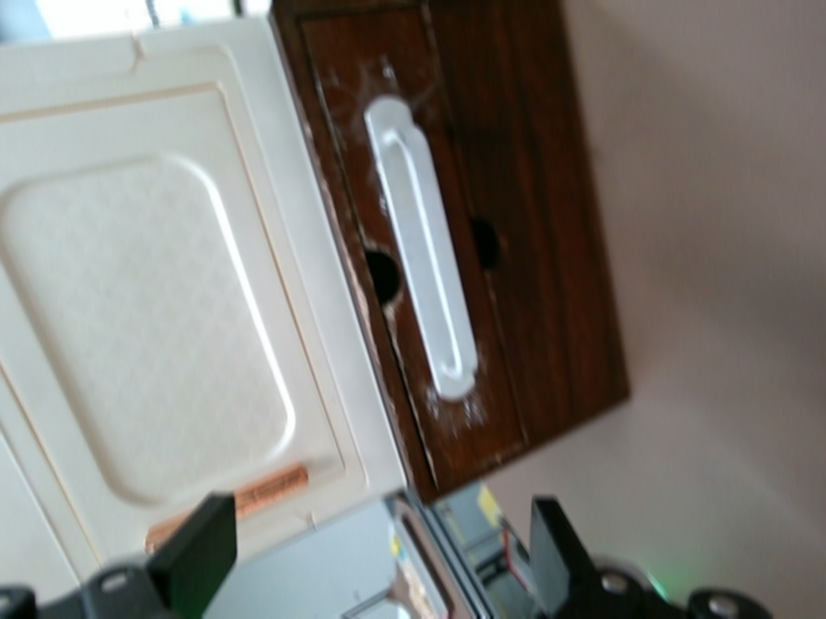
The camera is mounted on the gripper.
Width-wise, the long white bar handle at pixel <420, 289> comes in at 3.6 centimetres.
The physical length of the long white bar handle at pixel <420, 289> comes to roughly 21.4 centimetres.
